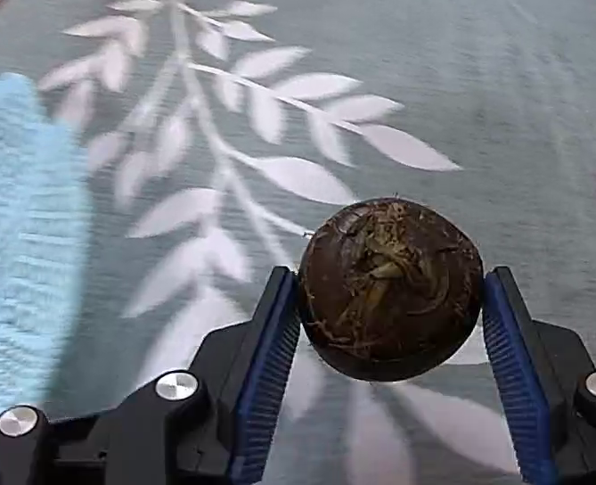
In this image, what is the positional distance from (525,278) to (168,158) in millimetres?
149

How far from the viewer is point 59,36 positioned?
11.30 inches

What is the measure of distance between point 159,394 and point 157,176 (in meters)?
0.150

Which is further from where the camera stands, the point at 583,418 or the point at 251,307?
the point at 251,307

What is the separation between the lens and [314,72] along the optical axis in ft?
0.825

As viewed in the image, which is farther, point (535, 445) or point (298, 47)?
point (298, 47)

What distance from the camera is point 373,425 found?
154mm

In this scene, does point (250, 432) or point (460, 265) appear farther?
point (460, 265)

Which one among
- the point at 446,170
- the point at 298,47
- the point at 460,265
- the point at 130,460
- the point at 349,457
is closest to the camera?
the point at 130,460

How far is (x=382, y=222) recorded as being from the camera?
0.389 ft

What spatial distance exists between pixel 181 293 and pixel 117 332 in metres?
0.027

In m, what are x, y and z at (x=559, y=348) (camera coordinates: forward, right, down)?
(0.089, 0.045, 0.020)

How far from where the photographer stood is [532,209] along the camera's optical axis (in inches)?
7.66

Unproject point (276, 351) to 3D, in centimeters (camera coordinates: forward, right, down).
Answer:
(10.5, -0.4, 2.1)

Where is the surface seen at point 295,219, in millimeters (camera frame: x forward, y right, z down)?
(203, -1, -8)

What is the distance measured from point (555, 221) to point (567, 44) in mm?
122

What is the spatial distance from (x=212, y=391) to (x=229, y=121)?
168 millimetres

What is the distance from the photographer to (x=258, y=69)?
0.840 ft

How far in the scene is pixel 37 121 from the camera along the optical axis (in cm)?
17.8

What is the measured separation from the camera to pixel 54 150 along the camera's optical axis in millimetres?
164

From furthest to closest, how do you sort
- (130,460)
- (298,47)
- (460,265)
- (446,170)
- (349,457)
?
(298,47) > (446,170) > (349,457) > (460,265) > (130,460)

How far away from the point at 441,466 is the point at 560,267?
0.274 feet

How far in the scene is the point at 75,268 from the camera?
136 mm
